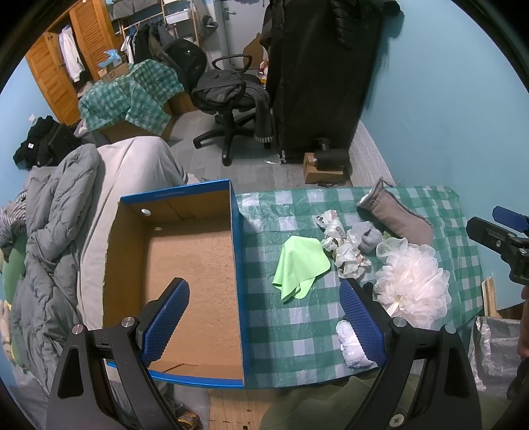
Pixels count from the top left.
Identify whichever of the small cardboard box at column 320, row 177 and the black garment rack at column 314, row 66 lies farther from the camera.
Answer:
It's the small cardboard box.
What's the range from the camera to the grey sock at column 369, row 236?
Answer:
Maybe 33.9 centimeters.
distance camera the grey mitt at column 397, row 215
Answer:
The camera is 33.9 centimeters from the grey mitt at column 397, row 215.
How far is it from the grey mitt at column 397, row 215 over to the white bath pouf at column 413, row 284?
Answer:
That's roughly 16.0 centimeters.
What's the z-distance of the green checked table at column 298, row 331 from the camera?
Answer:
Roughly 31.5 centimeters from the viewpoint.
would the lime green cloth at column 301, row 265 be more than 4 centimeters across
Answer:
Yes
